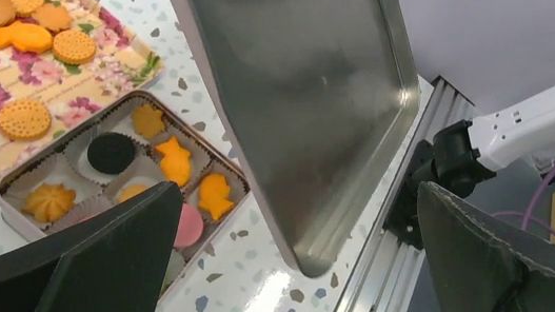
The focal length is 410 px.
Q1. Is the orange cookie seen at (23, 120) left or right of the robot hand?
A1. Left.

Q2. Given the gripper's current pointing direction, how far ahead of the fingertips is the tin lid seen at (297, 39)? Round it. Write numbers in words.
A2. Eight centimetres.

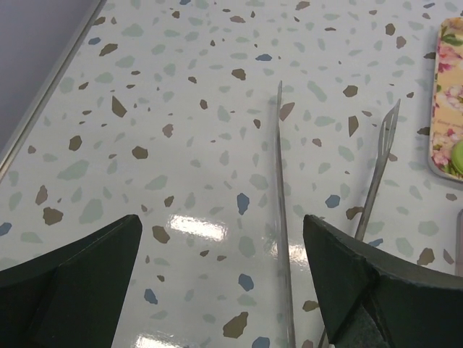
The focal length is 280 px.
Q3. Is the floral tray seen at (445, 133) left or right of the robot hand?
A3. Right.

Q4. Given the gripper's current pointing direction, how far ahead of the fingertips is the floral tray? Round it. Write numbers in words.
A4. Fifteen centimetres.

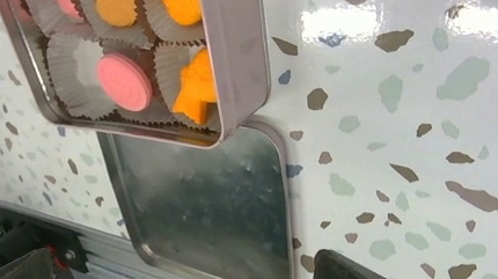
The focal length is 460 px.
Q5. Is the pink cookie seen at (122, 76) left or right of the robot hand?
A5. Left.

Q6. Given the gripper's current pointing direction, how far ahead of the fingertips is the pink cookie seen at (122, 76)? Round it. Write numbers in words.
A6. Eighteen centimetres.

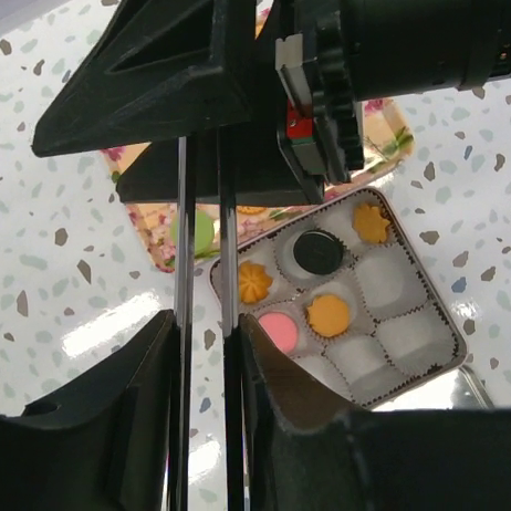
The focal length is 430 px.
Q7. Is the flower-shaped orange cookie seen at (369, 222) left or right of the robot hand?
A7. Right.

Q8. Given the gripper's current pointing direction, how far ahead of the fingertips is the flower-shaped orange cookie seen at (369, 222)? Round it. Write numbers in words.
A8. Twenty-one centimetres.

